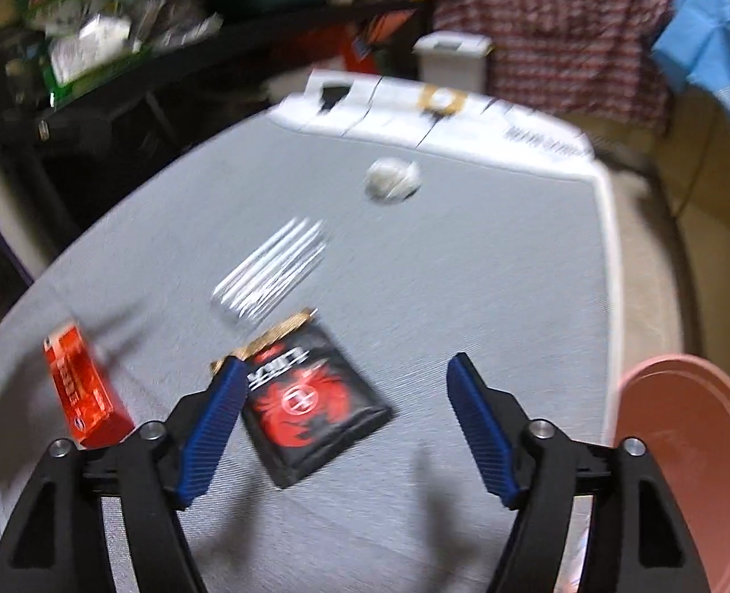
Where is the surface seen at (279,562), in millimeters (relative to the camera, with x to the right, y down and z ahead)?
(-37, 124, 123)

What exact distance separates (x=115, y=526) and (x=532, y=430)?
0.207m

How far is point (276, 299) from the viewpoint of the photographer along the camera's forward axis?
228mm

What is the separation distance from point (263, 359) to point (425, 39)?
0.980 metres

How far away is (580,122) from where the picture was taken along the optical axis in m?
0.875

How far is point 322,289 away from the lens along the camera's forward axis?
232 mm

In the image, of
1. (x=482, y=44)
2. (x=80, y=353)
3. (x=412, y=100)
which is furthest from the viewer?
(x=482, y=44)

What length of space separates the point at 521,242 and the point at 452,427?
0.153 metres

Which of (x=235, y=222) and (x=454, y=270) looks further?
(x=235, y=222)

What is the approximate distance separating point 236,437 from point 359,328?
96mm

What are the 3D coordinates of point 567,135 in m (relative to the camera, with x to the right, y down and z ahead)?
(0.260, -0.198, 0.352)

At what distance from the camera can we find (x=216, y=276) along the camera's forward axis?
0.804 ft

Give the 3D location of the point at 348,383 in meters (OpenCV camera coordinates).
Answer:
(-0.009, 0.047, 0.185)

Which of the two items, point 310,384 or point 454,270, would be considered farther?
point 454,270

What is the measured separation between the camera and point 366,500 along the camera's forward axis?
0.143m

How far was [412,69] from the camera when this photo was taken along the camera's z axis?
0.946m

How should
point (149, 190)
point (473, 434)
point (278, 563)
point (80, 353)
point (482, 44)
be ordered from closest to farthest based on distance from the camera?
point (473, 434) < point (278, 563) < point (80, 353) < point (149, 190) < point (482, 44)

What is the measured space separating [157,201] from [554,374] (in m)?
0.379

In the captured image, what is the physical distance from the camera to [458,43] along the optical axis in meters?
0.737

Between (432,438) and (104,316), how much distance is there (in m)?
0.254

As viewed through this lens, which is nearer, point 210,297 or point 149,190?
point 210,297

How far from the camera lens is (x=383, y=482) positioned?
0.489ft

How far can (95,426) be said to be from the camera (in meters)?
0.140
